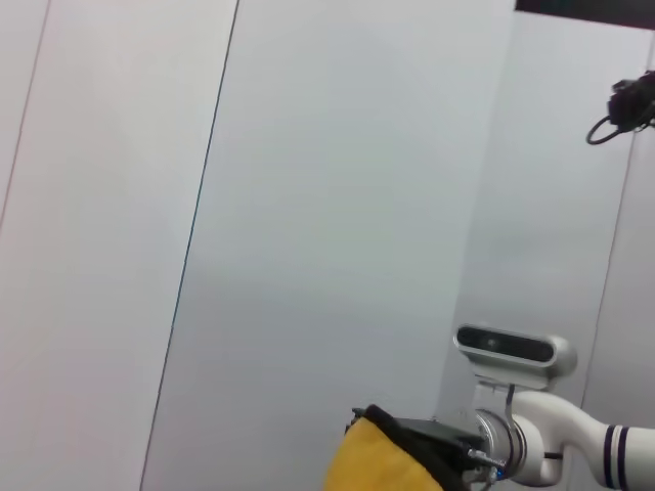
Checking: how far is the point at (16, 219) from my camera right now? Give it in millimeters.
Close to 507 mm.
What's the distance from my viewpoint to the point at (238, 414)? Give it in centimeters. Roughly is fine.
Somewhere near 82 cm.
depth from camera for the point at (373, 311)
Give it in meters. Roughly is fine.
It's about 0.83 m away.
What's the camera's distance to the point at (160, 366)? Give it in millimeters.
The point at (160, 366) sits about 820 mm away.
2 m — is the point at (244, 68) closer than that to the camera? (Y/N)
Y
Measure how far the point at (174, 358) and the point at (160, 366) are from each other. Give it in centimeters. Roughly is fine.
Just about 2 cm.
